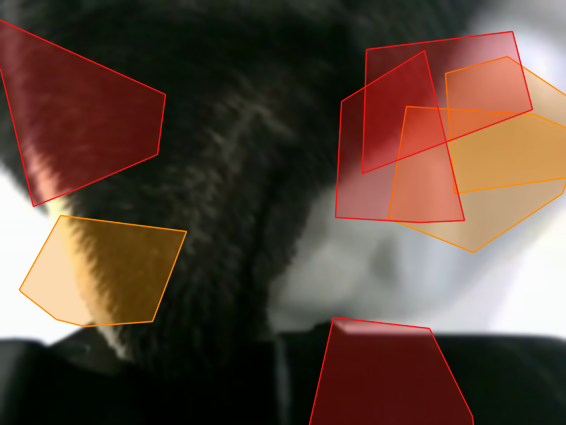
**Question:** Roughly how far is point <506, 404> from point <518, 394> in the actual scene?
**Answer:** 1 mm

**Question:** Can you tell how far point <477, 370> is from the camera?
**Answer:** 36 mm

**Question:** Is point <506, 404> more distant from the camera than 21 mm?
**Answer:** yep

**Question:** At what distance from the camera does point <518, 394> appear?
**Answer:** 35 mm

